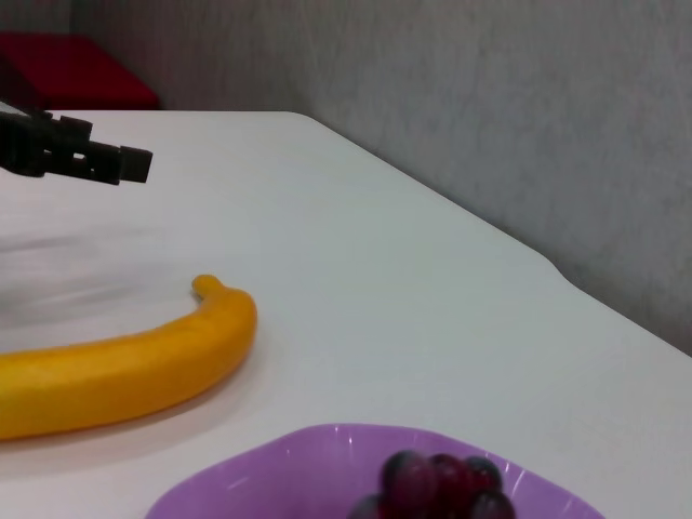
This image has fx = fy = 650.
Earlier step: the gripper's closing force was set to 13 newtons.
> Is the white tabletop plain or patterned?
Plain
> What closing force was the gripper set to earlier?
13 newtons
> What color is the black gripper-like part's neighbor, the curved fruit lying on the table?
Yellow-orange
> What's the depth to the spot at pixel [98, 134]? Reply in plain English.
The spot at pixel [98, 134] sits 620 mm from the camera.
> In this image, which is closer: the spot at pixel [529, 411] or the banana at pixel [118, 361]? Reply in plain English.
Of the spot at pixel [529, 411] and the banana at pixel [118, 361], the camera is closer to the banana at pixel [118, 361].
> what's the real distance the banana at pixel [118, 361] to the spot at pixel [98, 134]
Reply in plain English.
The segment joining the banana at pixel [118, 361] and the spot at pixel [98, 134] has a length of 376 mm.
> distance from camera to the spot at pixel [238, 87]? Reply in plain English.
The spot at pixel [238, 87] lies at roughly 976 mm from the camera.
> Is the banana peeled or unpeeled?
Unpeeled
